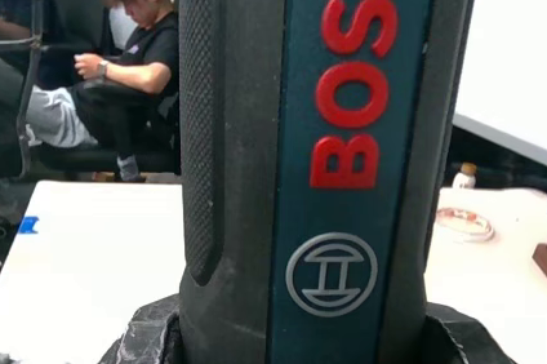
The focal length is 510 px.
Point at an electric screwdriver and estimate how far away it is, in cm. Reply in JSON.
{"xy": [321, 61], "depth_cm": 5.7}
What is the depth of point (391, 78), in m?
0.058
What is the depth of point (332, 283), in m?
0.065
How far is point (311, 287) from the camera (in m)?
0.065
